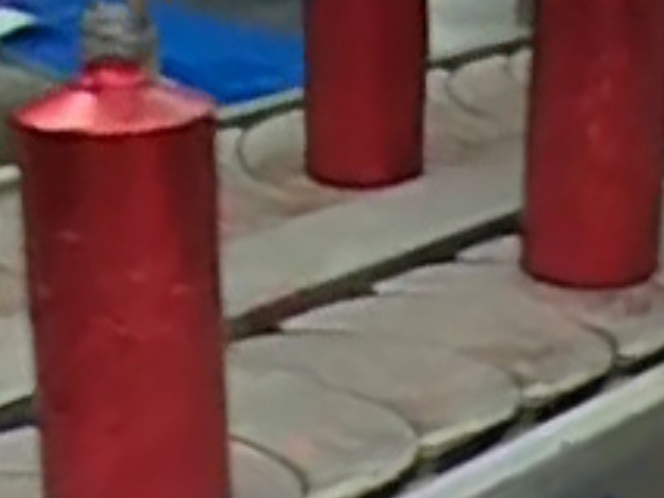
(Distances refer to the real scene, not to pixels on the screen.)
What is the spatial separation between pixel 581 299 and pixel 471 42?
0.575 m

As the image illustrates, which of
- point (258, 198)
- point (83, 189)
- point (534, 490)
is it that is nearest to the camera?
point (83, 189)

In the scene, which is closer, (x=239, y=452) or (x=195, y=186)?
(x=195, y=186)

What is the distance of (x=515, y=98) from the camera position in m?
1.385

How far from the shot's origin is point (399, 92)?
4.516 feet

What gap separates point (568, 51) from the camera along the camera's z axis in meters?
1.028

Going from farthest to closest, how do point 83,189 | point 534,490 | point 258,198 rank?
1. point 258,198
2. point 534,490
3. point 83,189

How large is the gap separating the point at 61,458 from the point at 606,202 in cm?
35.2

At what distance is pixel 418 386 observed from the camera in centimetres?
91.4

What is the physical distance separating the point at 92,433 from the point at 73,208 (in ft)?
0.365

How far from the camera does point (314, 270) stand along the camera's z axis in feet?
3.832

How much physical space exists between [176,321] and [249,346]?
0.660 feet

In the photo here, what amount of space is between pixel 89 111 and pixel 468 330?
0.966ft

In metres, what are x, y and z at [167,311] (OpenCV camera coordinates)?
(-0.065, 0.025, 0.739)

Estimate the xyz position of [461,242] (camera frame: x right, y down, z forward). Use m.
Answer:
(0.078, -0.004, 1.109)

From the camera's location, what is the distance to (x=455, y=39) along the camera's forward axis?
155.7cm

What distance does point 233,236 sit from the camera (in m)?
1.198

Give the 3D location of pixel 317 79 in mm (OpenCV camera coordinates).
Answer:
(-11, -128, 1413)

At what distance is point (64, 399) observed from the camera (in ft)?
2.569

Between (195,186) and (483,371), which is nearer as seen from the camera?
(195,186)

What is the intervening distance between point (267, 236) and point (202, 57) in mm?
490

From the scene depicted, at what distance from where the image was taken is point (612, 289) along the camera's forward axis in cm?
102.4
